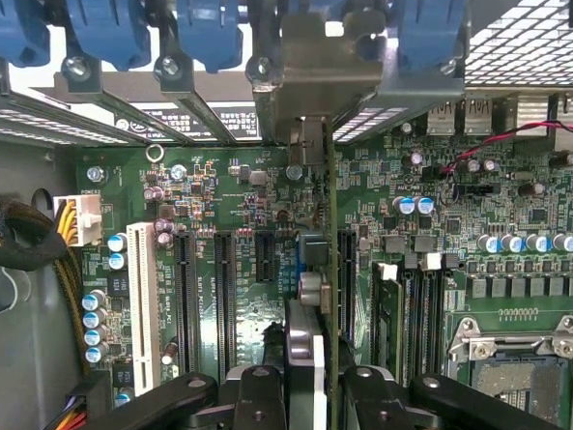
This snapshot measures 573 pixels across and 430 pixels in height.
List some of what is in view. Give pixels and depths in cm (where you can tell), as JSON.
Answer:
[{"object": "gpu", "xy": [328, 276]}, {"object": "blue retention clips", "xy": [205, 25], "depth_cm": 7.0}]

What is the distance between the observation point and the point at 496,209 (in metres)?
0.199

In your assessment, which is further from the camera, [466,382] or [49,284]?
[466,382]

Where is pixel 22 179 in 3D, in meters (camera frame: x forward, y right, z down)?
(0.159, -0.112, -0.015)

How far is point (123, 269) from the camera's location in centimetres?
19.1

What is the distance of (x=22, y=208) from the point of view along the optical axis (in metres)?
0.149

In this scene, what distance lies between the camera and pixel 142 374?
186 millimetres

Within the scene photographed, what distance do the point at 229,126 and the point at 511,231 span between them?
0.157 metres

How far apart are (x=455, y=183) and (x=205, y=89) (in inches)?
5.92

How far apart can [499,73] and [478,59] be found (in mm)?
23

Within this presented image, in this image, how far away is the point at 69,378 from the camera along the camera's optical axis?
7.41 inches

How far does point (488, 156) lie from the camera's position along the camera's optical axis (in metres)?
0.195

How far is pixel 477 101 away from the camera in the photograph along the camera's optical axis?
7.00 inches

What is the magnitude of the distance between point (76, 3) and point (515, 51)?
0.398 feet

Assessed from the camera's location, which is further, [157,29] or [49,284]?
[49,284]

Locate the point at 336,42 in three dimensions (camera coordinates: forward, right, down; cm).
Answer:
(8.0, 1.1, -3.6)

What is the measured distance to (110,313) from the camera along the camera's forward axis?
19.3cm
